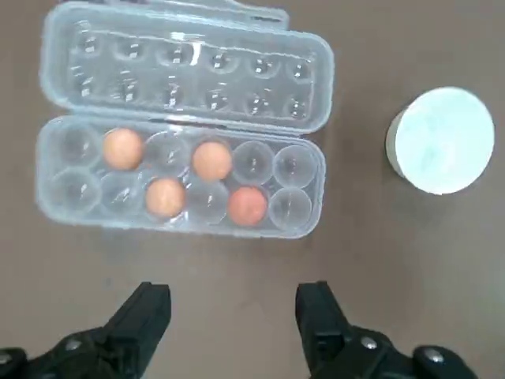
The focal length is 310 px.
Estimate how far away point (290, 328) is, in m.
0.40
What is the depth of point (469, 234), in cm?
40.2
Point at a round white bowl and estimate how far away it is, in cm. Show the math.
Pixel: (442, 140)
Edge pixels: (405, 178), (482, 101)
Size in the image = sqrt((482 - 405)^2 + (178 - 101)^2) = 109 px
Actual size: about 12.1 cm
Depth = focal length * actual size / size in the image = 310 * 12.1 / 109 = 34.4 cm
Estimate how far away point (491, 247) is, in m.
0.41
